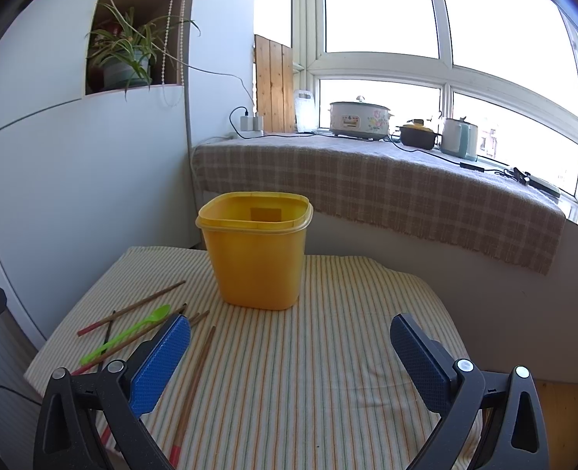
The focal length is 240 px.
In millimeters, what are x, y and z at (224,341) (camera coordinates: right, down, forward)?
(-82, 134, 273)

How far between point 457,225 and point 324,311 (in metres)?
0.28

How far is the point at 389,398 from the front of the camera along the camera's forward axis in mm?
194

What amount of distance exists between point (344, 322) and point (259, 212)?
0.20 meters

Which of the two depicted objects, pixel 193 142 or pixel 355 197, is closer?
pixel 355 197

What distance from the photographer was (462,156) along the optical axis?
0.66 metres

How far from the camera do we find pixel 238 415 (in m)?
0.18

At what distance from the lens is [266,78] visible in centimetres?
78.5

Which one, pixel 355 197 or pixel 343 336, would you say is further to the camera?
pixel 355 197

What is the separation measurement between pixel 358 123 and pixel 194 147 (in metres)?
0.58

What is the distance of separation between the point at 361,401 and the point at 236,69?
2.993 ft

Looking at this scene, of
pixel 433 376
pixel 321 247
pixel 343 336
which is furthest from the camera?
pixel 321 247

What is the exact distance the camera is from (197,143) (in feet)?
2.10

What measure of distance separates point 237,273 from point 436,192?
1.121 feet

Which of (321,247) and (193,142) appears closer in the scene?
(321,247)

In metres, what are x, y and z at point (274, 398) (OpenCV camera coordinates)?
(-0.016, 0.169, 0.205)

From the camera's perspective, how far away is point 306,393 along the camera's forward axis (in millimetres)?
210

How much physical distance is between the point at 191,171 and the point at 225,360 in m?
0.58

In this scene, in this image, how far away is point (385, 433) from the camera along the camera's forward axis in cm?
15.7

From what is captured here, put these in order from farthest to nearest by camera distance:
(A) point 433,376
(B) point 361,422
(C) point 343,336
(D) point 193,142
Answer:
(D) point 193,142
(C) point 343,336
(B) point 361,422
(A) point 433,376

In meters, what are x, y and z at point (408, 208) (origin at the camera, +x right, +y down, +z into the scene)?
(0.212, -0.049, 0.384)

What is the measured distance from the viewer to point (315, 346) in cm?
26.8

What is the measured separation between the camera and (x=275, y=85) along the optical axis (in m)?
0.84
